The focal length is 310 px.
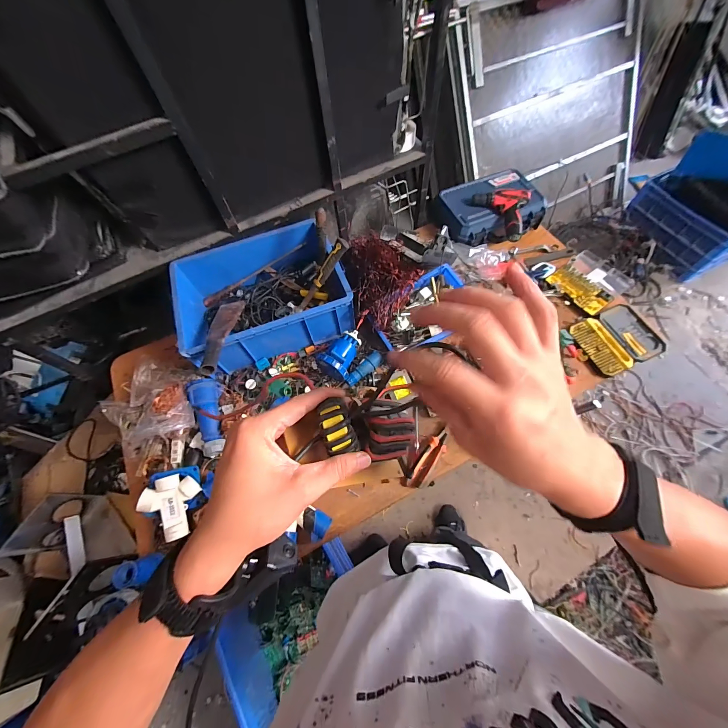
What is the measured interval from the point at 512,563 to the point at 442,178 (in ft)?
6.754

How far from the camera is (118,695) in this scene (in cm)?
20.2

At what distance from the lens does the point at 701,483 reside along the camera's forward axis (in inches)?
59.58

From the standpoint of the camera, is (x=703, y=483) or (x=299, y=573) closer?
(x=299, y=573)

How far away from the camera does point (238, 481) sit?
0.683 feet

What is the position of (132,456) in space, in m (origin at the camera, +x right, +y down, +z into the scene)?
(-0.654, 0.260, 0.875)

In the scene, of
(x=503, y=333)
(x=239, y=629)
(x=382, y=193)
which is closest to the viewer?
(x=503, y=333)

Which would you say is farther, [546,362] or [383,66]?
[383,66]

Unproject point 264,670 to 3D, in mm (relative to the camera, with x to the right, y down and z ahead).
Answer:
(-346, 1061, 1074)

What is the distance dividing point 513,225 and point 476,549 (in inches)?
38.63

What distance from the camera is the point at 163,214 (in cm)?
90.0

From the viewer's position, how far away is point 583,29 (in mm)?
1745

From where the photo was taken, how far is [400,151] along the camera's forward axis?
111.4 centimetres

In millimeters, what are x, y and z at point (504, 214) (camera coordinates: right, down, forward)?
(484, -514, 1066)

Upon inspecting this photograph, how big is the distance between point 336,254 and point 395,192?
858 mm

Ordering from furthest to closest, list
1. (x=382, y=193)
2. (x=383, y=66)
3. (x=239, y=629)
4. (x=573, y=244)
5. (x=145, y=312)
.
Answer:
(x=573, y=244) → (x=145, y=312) → (x=382, y=193) → (x=239, y=629) → (x=383, y=66)

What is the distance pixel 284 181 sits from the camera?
1074 mm

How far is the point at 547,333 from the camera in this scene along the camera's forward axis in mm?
197

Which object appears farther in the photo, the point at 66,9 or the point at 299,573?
the point at 299,573

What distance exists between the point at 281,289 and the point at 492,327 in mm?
957

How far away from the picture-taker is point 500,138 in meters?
1.735

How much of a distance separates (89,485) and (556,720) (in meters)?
1.447

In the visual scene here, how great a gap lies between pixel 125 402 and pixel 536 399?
1.083 meters
